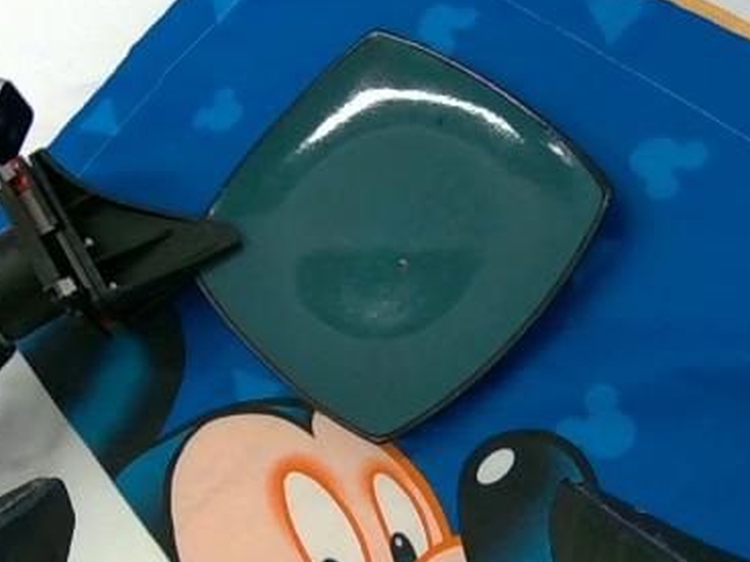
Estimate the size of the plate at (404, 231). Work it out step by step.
Real size ~ 19.0 cm
Edge pixels: (273, 371), (513, 99)
Size in the image = sqrt((513 - 273)**2 + (371 - 99)**2) = 363 px
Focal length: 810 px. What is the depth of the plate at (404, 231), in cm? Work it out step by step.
Distance from the camera = focal length * real size / size in the image = 810 * 19.0 / 363 = 42.4 cm
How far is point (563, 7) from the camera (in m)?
0.44
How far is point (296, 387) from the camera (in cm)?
43.6
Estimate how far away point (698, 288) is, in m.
0.38
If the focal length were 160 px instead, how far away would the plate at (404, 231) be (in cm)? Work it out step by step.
Distance from the camera = focal length * real size / size in the image = 160 * 19.0 / 363 = 8.4 cm
